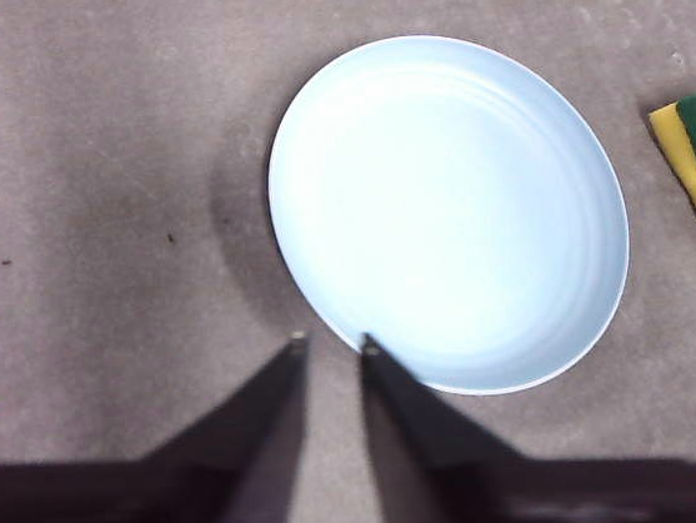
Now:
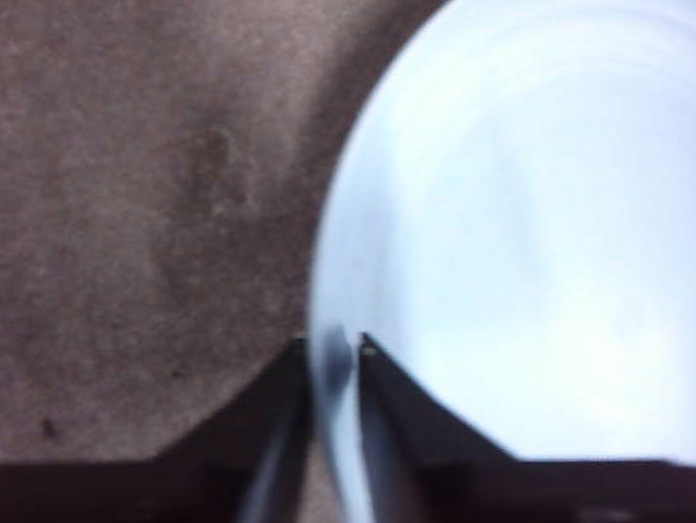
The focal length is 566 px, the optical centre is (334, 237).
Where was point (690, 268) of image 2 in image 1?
[486, 186]
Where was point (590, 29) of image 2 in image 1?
[418, 79]
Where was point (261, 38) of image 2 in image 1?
[263, 88]
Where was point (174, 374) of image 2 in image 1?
[223, 226]
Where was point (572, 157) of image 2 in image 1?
[416, 134]
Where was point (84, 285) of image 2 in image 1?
[184, 185]
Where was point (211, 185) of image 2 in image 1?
[241, 147]
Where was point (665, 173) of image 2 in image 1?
[467, 142]
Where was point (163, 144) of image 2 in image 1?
[219, 130]
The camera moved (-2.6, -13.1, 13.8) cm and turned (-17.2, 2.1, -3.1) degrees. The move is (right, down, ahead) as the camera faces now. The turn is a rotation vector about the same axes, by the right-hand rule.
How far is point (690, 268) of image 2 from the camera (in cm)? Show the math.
Match in image 1: (486, 186)
Lens distortion: small
With the camera's turn undone = (486, 186) rotated by (17.2, -2.1, 3.1) degrees = (482, 14)
Shift in y = 14 - 268 = -254 px
Pixels from centre = 14 - 237 = -223 px
Depth = (focal length × move down - pixels from centre × move ahead) / shift = (566 × (-13.1) - (-223) × 13.8) / (-254) = (-7414.6 - (-3077.4)) / (-254) = -4337.2 / (-254) = 17.1 cm
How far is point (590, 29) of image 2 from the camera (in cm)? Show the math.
Match in image 1: (418, 79)
Lens distortion: small
With the camera's turn undone = (418, 79) rotated by (17.2, -2.1, 3.1) degrees = (422, -121)
Shift in x = 422 - 590 = -168 px
Pixels from centre = 422 - 334 = 88 px
Depth = (focal length × move right - pixels from centre × move ahead) / shift = (566 × (-2.6) - 88 × 13.8) / (-168) = (-1471.6 - 1214.4) / (-168) = -2686 / (-168) = 16.0 cm
